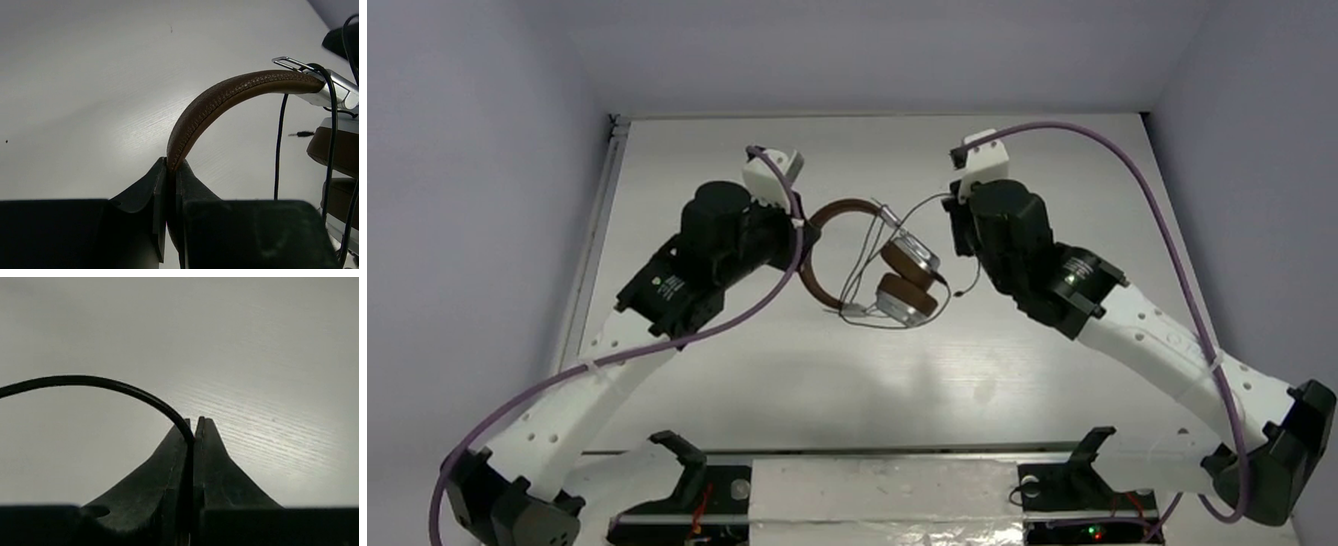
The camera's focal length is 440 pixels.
Input: Has the spot at pixel 73,394 got more than 500 mm of space between it and the camera? (Y/N)
Output: N.
Input: How far is the spot at pixel 255,440 from me, looking through this camera?
Output: 423 mm.
Input: What is the distance between the camera and the spot at pixel 39,296?
Output: 444 mm.
Input: Which is the closer of the two, the spot at pixel 214,440 or the spot at pixel 242,418?
Output: The spot at pixel 214,440.
Input: how far apart the spot at pixel 85,373 and the spot at pixel 255,440
Output: 178 mm.
Input: How far away does the spot at pixel 85,373 sit from the point where this was shot?
Output: 428 mm.
